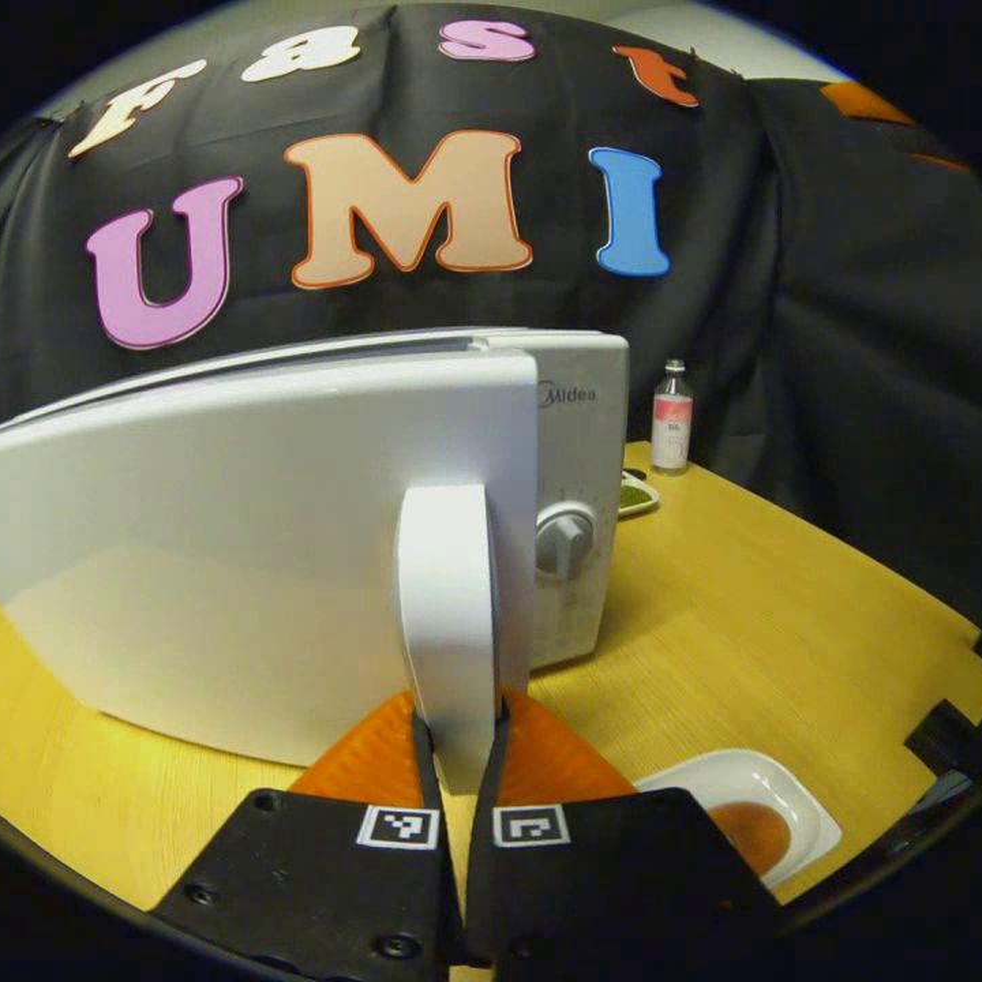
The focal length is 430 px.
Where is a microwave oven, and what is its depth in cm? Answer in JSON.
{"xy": [581, 506], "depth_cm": 21.1}
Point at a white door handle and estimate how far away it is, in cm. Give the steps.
Location: (443, 615)
Endpoints: (403, 640), (493, 636)
Apparent size = √((493 - 403)² + (640 - 636)²) = 90 px
Actual size ≈ 2.0 cm
Depth = focal length × actual size / apparent size = 430 × 2.0 / 90 = 9.6 cm
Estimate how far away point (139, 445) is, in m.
0.095
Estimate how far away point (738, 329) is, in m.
0.656
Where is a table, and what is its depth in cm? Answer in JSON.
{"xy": [754, 615], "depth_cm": 30.5}
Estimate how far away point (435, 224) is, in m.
0.484
